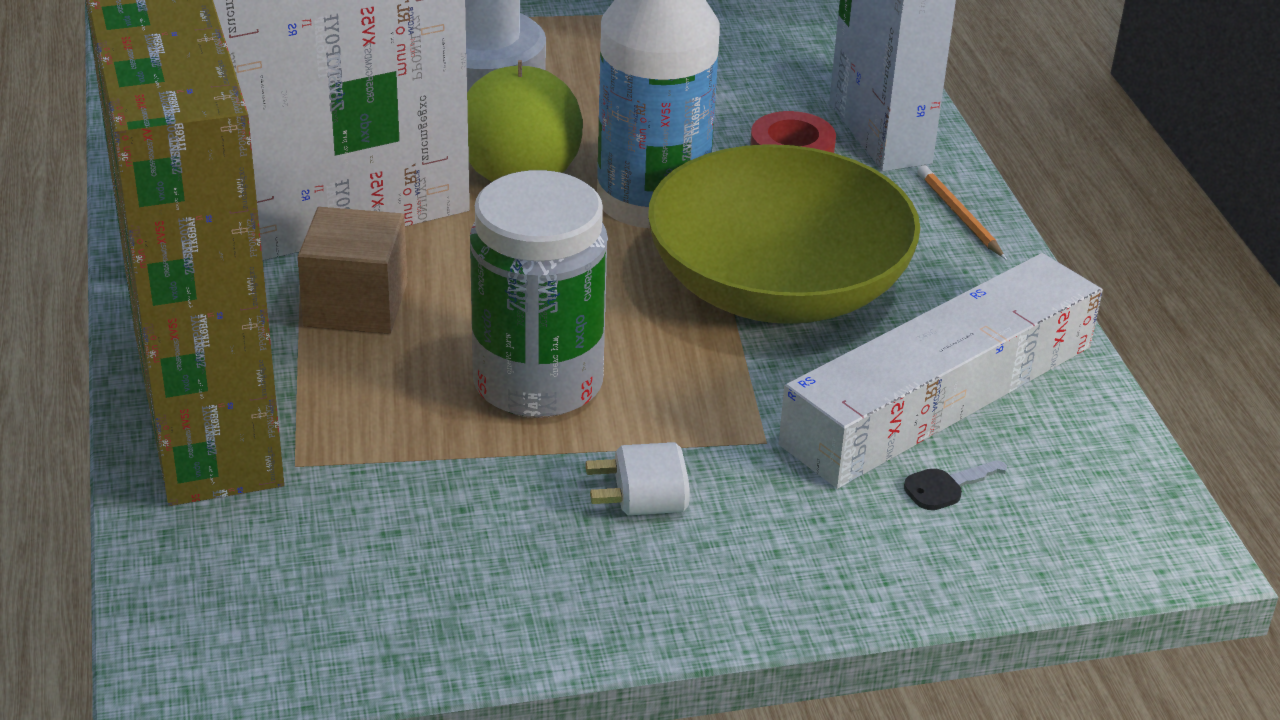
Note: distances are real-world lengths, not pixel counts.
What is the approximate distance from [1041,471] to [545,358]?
0.261m

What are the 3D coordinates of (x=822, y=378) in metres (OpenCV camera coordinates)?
(0.093, 0.009, 1.038)

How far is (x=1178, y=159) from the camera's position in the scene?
9.150ft

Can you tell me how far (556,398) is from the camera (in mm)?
1056

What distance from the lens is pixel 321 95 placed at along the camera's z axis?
3.702 ft

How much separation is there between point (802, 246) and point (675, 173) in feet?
0.286

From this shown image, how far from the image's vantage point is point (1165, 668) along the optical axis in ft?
6.645

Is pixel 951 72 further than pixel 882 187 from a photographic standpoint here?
Yes

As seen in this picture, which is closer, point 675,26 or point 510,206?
point 510,206

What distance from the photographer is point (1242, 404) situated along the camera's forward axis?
7.759ft

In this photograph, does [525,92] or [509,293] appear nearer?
[509,293]

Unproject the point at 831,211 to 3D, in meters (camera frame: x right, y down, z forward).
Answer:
(0.113, -0.088, 1.204)

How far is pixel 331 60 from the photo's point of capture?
3.670 ft

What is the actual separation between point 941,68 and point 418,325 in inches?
14.20

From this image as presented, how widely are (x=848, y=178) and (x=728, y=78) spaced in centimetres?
18.9

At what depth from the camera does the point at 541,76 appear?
1216 millimetres

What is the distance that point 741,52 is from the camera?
1388 mm
